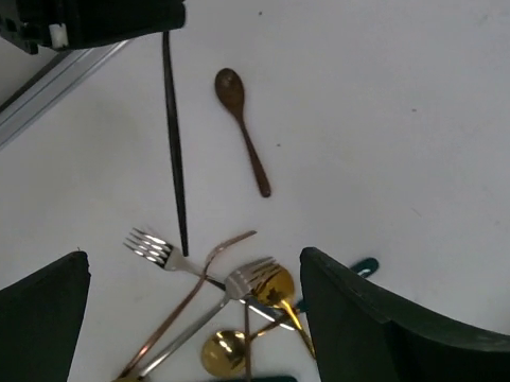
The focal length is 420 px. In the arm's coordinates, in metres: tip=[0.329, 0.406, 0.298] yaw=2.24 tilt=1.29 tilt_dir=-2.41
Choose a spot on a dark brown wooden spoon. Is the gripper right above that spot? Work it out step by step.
Dark brown wooden spoon: at (229, 85)
Spot straight below the gripper: (270, 335)
Error right in the picture ≈ -0.024 m
Error up in the picture ≈ 0.266 m
Picture right, in the arm's axes = (cos(yaw), sin(yaw)) = (cos(2.24), sin(2.24)) = (-0.620, 0.784)
Picture up, in the arm's axes = (-sin(yaw), cos(yaw)) = (-0.784, -0.620)
Move = error right × picture right + error up × picture up = -0.024 × (-0.620, 0.784) + 0.266 × (-0.784, -0.620) = (-0.194, -0.184) m
Target = tip + move = (0.329, 0.406) + (-0.194, -0.184) = (0.135, 0.222) m
Length of the move = √((-0.194)² + (-0.184)²) = 0.267 m
Lined up (within 0.02 m)? 0.267 ≥ 0.02, so no
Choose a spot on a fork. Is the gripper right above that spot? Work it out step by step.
Fork: at (146, 244)
Spot straight below the gripper: (270, 335)
Error right in the picture ≈ -0.125 m
Error up in the picture ≈ 0.098 m
Picture right, in the arm's axes = (cos(yaw), sin(yaw)) = (cos(2.24), sin(2.24)) = (-0.620, 0.784)
Picture up, in the arm's axes = (-sin(yaw), cos(yaw)) = (-0.784, -0.620)
Move = error right × picture right + error up × picture up = -0.125 × (-0.620, 0.784) + 0.098 × (-0.784, -0.620) = (0.001, -0.159) m
Target = tip + move = (0.329, 0.406) + (0.001, -0.159) = (0.330, 0.247) m
Length of the move = √(0.001² + (-0.159)²) = 0.159 m
Lined up (within 0.02 m)? 0.159 ≥ 0.02, so no
